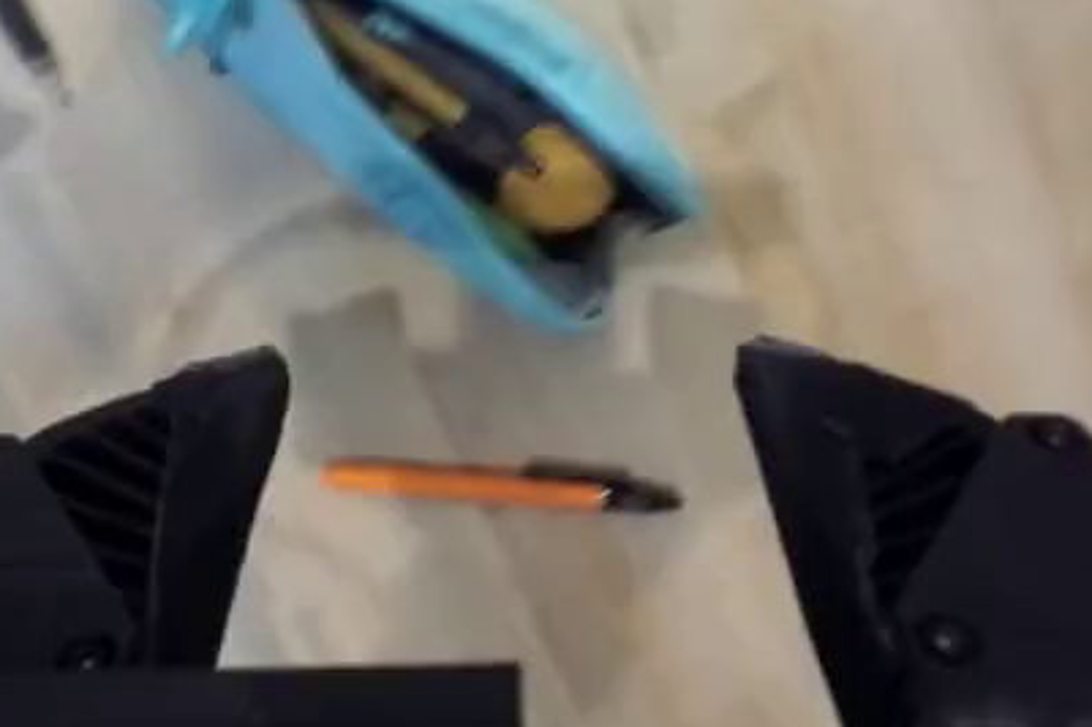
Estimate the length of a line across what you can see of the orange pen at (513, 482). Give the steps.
Physical size ~ 14.7 cm
Opposite edges: (319, 473), (676, 491)
Apparent size = sqrt((676 - 319)**2 + (491 - 473)**2) = 357 px
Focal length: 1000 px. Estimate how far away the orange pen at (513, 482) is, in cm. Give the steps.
Distance from the camera = focal length * physical size / apparent size = 1000 * 14.7 / 357 = 41.2 cm
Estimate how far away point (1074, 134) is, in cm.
40.8
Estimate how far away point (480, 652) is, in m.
0.424
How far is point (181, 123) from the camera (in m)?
0.380
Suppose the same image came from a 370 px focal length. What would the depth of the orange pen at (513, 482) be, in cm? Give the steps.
Distance from the camera = focal length * physical size / apparent size = 370 * 14.7 / 357 = 15.2 cm
